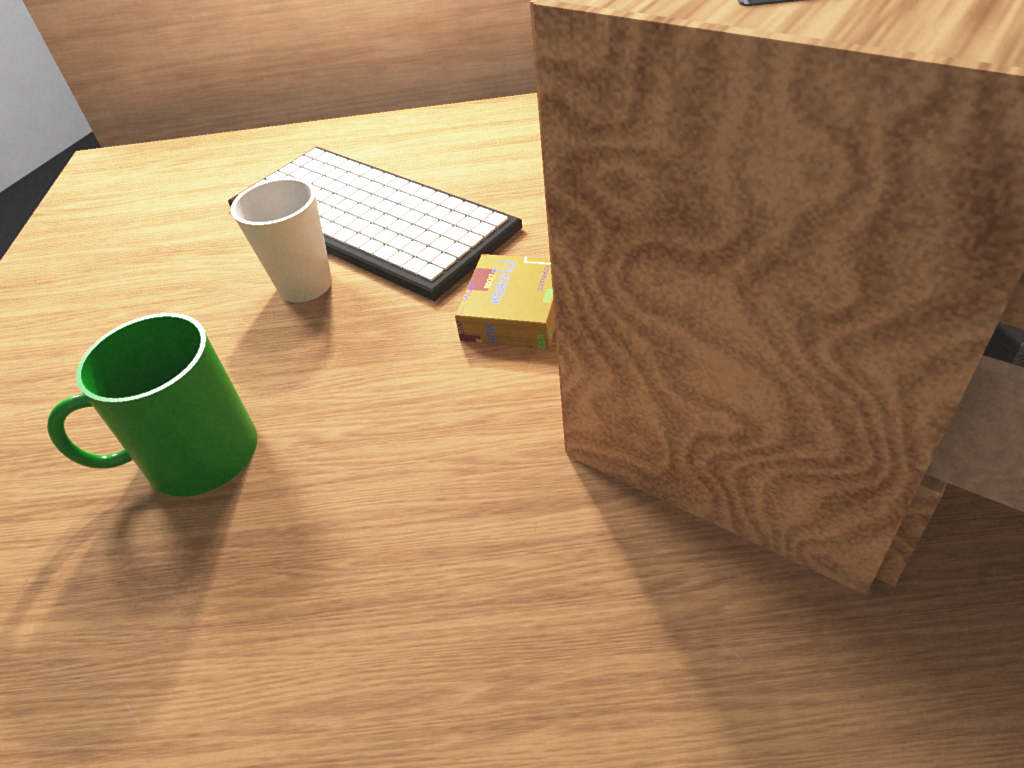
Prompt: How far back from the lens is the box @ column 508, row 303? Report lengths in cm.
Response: Relative to the camera, the box @ column 508, row 303 sits at a depth of 61.5 cm.

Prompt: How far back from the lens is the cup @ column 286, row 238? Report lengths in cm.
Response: Relative to the camera, the cup @ column 286, row 238 sits at a depth of 63.3 cm.

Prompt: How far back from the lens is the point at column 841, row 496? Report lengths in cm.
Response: Relative to the camera, the point at column 841, row 496 sits at a depth of 40.0 cm.

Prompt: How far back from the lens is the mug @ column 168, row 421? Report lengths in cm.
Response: Relative to the camera, the mug @ column 168, row 421 sits at a depth of 49.2 cm.

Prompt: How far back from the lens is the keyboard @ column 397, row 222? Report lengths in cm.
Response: Relative to the camera, the keyboard @ column 397, row 222 sits at a depth of 73.6 cm.

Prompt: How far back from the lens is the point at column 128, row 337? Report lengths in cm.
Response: Relative to the camera, the point at column 128, row 337 sits at a depth of 53.1 cm.

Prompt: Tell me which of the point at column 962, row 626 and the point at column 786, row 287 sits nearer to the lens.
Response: In this photo, of the point at column 962, row 626 and the point at column 786, row 287, the one closer to the camera is the point at column 786, row 287.

